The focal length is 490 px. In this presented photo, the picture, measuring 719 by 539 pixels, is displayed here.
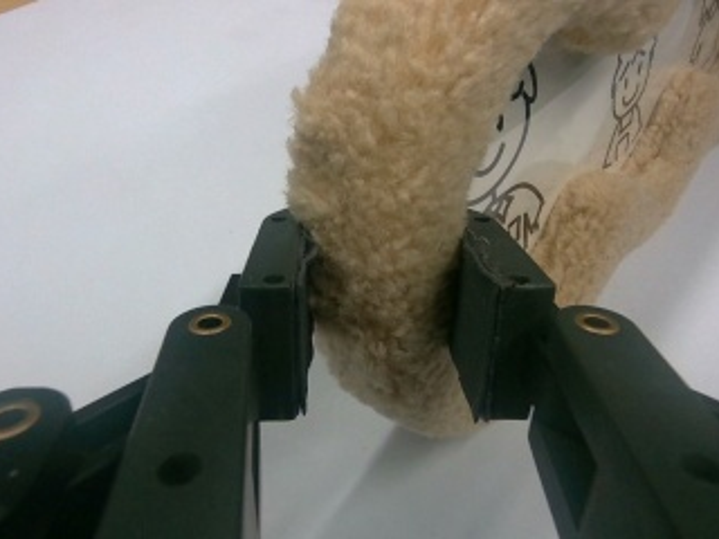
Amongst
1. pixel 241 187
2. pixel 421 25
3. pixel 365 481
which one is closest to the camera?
pixel 421 25

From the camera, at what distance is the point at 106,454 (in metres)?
0.065

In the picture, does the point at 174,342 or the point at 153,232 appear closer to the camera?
the point at 174,342

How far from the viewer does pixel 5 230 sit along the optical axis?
196 mm

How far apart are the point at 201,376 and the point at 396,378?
45 millimetres

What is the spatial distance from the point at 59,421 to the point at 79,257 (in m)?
0.150

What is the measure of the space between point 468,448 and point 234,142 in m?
0.172

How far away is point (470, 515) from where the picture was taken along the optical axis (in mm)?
136

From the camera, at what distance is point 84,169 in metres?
0.220

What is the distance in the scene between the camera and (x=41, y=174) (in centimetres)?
21.7

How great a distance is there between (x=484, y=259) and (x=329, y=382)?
89 millimetres

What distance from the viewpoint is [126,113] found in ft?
0.813

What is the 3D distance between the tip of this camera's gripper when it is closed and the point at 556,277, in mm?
67

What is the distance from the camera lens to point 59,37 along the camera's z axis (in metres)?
0.296

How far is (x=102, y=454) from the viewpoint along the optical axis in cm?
6.5

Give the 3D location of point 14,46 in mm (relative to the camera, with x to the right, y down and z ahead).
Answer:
(-210, -136, 288)

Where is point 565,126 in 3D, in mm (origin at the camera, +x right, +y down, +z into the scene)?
(57, -39, 136)

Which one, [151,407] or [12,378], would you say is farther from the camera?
[12,378]

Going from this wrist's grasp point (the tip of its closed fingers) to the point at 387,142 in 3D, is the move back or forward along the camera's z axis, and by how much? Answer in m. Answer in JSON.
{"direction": "back", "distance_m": 0.026}

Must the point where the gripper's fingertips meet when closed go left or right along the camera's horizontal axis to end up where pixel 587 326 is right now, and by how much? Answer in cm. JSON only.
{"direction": "right", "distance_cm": 3.3}

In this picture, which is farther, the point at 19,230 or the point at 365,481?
the point at 19,230

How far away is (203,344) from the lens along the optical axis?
0.071 m

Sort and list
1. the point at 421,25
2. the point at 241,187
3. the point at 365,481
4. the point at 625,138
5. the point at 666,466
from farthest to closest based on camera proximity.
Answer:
the point at 241,187 → the point at 625,138 → the point at 365,481 → the point at 421,25 → the point at 666,466

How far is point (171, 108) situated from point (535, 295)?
0.231 meters

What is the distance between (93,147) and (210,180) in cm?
6.5

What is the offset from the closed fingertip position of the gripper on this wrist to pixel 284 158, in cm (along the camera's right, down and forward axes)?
(-3.7, -4.8, 12.1)

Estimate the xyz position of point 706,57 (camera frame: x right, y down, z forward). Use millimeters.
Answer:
(132, -81, 189)
